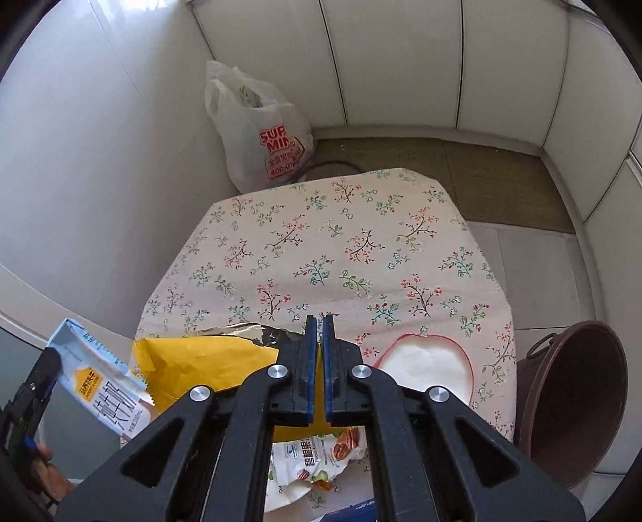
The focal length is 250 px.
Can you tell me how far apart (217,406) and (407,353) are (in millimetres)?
176

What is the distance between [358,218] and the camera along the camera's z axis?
0.374 metres

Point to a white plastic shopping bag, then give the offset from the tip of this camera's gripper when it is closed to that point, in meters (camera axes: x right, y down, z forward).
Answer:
(261, 133), offset (-0.179, -0.421, 0.525)

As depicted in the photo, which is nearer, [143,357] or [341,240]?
[143,357]

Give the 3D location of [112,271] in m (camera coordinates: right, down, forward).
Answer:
(-0.467, 0.020, 0.407)

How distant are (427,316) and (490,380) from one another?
122 millimetres

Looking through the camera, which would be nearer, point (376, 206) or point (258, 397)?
point (258, 397)

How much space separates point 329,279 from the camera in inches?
13.13

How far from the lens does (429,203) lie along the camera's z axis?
0.362 m

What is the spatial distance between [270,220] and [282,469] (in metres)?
0.365

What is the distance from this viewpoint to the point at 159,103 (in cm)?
44.6

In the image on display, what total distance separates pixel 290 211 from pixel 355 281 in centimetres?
17.1

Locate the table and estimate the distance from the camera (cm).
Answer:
(341, 240), 36.1 cm

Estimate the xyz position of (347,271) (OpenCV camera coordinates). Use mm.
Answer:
(36, 13, 334)

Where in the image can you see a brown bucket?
[573, 401]

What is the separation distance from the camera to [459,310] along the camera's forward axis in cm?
27.3

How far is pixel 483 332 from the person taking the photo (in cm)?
25.3

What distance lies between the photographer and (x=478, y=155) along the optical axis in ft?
2.378

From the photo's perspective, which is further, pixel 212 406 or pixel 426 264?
pixel 426 264

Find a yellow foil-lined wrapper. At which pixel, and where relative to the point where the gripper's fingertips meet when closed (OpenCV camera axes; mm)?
(209, 366), offset (-58, 17, -20)

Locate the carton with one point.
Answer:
(96, 381)

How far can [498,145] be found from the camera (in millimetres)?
700
